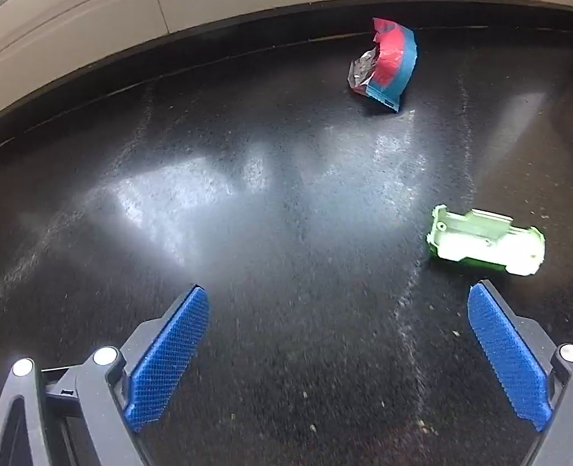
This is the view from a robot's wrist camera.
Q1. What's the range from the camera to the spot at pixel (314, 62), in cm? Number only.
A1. 31

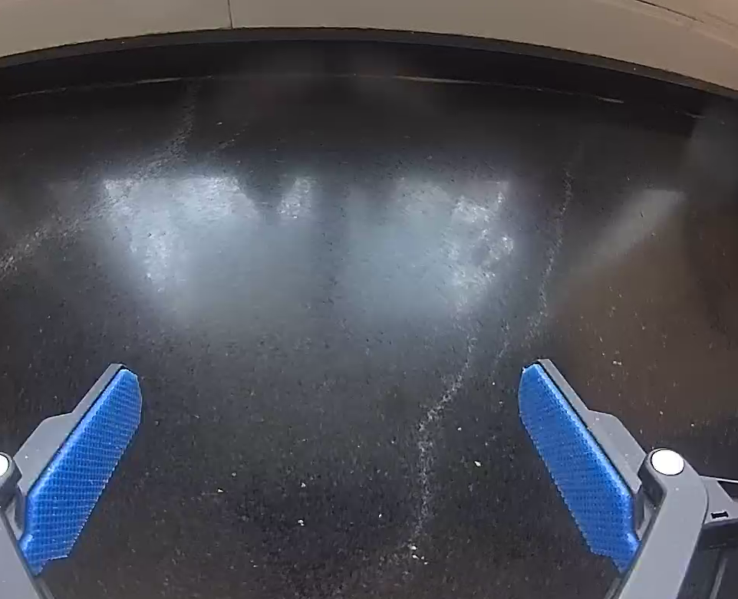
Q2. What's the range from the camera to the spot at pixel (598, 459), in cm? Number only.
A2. 8

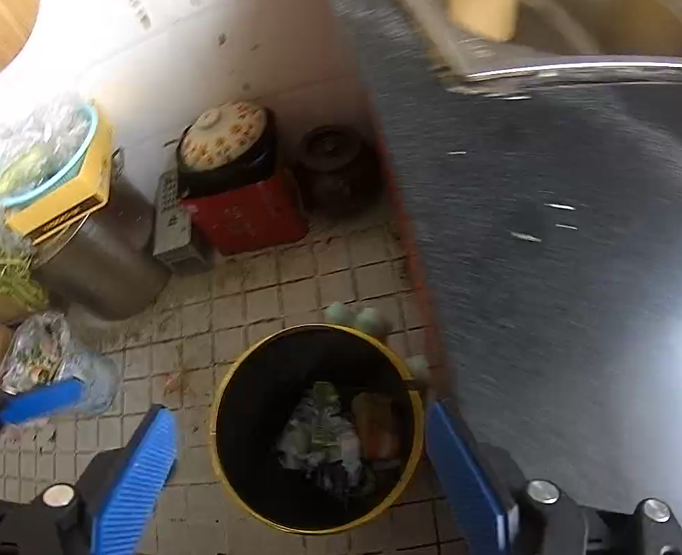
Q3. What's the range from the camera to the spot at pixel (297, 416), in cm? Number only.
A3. 62

